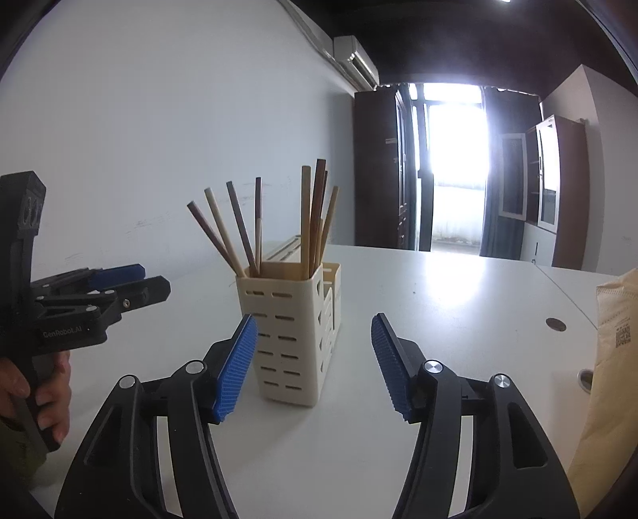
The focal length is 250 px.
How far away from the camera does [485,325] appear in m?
0.369

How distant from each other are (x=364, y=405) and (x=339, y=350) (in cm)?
11.1

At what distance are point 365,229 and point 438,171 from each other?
4.397 ft

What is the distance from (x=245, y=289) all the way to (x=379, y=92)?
2.250m

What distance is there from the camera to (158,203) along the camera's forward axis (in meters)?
0.618

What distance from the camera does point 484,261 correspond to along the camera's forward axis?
701 mm

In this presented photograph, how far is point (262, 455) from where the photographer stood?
0.184 metres

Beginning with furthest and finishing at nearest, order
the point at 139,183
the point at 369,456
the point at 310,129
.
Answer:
the point at 310,129 → the point at 139,183 → the point at 369,456

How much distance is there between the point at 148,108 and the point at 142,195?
281mm

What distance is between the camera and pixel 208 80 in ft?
2.175

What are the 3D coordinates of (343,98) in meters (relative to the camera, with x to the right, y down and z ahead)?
(0.197, -1.382, 1.744)

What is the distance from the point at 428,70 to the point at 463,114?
0.677m

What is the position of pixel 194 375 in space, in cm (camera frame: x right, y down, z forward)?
(-4.2, 3.8, 6.8)

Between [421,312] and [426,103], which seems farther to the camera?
[426,103]

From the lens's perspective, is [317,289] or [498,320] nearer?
[317,289]

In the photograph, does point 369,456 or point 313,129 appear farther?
point 313,129

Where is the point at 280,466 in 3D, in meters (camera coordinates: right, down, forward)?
(-0.038, 0.196, 0.172)

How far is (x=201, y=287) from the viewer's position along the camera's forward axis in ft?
1.998

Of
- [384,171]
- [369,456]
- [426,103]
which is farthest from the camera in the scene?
[426,103]

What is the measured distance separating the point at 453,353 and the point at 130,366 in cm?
51.7

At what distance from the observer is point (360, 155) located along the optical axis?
2.019 metres

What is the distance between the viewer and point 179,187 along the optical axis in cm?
67.9

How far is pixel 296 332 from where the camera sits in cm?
19.9
